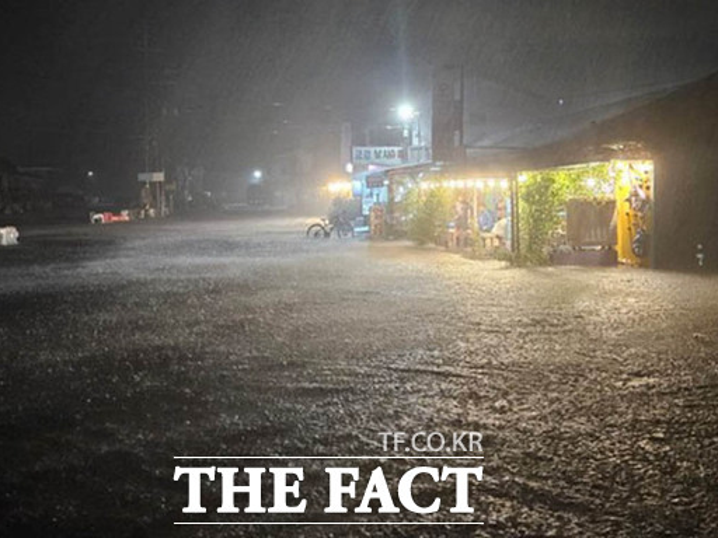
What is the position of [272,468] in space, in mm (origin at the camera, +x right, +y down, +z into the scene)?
(-590, 1366, 5152)

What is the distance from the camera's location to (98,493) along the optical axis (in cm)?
467

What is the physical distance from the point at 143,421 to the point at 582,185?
1657 centimetres

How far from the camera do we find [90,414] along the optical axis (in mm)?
6484

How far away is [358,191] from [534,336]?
35144 millimetres

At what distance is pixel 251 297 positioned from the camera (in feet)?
45.3

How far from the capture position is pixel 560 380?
766 centimetres

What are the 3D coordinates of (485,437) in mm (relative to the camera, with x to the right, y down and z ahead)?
(975, 1301, 5869)

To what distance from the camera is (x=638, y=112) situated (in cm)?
2133

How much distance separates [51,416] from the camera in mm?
6405

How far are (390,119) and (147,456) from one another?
1961 inches

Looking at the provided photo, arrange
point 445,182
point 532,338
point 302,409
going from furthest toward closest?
point 445,182, point 532,338, point 302,409

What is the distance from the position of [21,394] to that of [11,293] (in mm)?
8198

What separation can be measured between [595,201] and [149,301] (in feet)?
39.5

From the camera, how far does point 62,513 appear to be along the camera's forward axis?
4.37 m

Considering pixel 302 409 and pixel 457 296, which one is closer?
pixel 302 409

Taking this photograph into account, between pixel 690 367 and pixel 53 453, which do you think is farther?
pixel 690 367

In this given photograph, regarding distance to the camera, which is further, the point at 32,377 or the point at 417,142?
the point at 417,142

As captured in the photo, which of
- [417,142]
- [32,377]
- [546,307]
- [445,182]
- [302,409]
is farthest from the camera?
[417,142]

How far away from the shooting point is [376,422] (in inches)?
246

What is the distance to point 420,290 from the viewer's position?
48.1 ft

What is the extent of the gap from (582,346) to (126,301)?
26.2ft

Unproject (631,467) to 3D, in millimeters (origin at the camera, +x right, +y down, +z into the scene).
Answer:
(1848, 1346, 5213)
